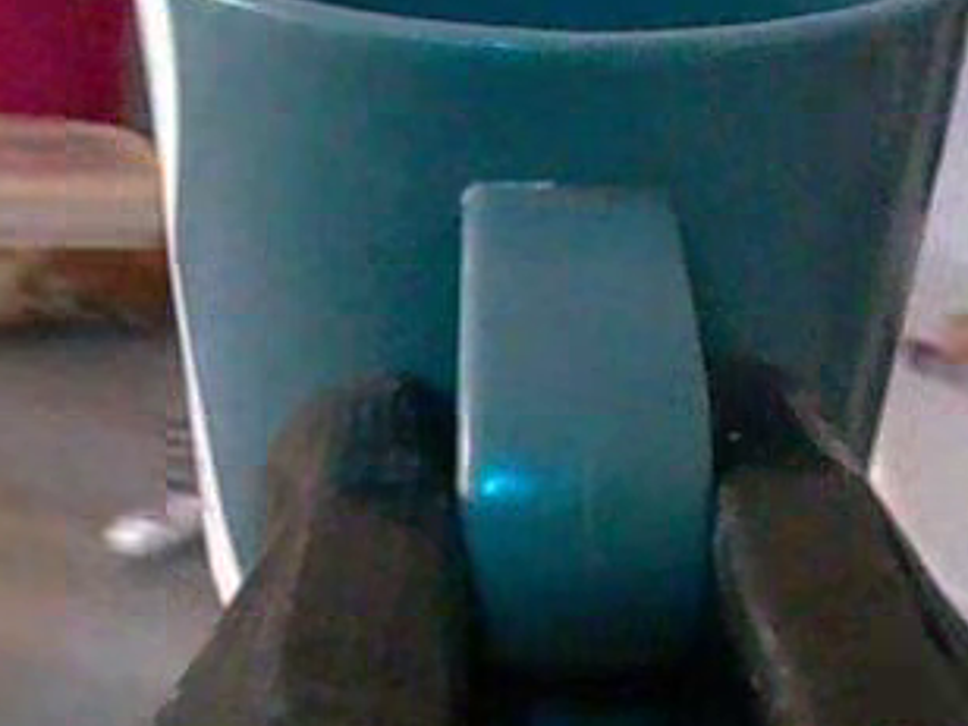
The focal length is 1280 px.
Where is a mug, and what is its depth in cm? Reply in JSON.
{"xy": [542, 130], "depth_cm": 9.0}
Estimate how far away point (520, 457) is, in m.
0.071
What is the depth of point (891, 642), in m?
0.062
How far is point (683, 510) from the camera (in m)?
0.071
